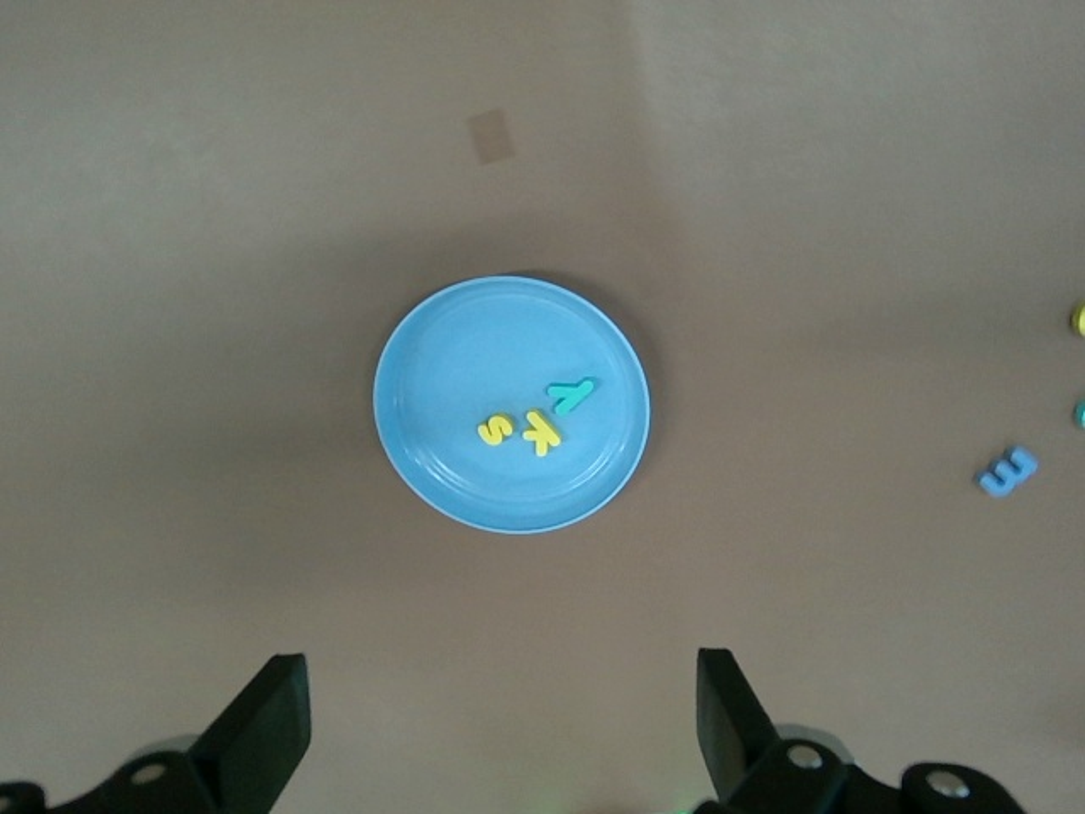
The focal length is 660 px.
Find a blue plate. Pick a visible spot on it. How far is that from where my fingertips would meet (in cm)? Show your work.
Where the fingertips would meet: pixel (506, 662), depth ~ 16.4 cm
Blue plate: pixel (495, 346), depth ~ 46.9 cm
Ahead = object depth - fingertip depth = 46.9 - 16.4 = 30.5 cm
Right of the fingertips ~ -2.7 cm
Down from the fingertips ~ -11.0 cm
Total distance = sqrt(ahead**2 + right**2 + down**2) = sqrt(30.5**2 + (-2.7)**2 + (-11.0)**2) = 32.5 cm
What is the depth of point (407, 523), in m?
0.538
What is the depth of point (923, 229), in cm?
42.4
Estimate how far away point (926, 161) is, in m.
0.409
